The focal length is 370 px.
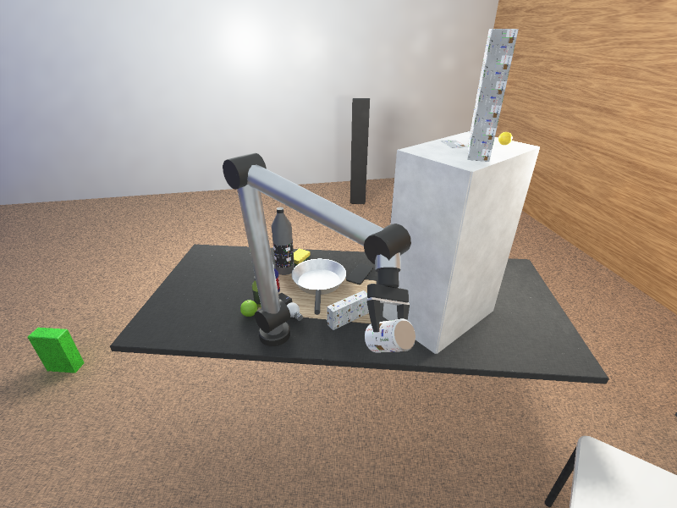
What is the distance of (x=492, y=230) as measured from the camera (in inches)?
46.40

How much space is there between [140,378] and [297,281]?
1240 millimetres

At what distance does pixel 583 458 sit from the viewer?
50.95 inches

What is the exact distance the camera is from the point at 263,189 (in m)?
1.04

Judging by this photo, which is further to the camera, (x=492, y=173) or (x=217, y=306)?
(x=217, y=306)

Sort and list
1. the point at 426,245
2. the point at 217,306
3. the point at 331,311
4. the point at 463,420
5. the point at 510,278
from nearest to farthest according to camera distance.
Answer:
the point at 426,245
the point at 331,311
the point at 217,306
the point at 510,278
the point at 463,420

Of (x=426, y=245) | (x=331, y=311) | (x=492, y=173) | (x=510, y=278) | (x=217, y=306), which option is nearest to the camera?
(x=492, y=173)

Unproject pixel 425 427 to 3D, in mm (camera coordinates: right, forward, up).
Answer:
(442, 1895, -881)

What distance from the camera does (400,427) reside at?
6.215 ft

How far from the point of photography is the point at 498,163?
3.363 ft

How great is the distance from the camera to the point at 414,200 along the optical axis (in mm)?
1134

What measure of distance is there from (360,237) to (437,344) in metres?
0.55

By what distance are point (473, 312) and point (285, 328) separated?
27.06 inches

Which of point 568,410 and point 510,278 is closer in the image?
point 510,278

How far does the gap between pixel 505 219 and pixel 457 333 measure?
17.02 inches

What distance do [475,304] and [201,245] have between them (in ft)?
4.43

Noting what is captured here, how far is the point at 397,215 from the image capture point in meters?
1.21

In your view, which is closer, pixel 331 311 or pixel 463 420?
pixel 331 311

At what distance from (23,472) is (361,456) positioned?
1548mm

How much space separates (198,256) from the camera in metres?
1.84

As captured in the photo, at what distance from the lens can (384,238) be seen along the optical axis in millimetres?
925

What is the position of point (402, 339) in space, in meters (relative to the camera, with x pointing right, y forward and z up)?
(0.147, 0.854, -0.195)

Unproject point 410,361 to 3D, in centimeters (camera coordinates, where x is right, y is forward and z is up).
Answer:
(24.3, 126.6, -36.4)
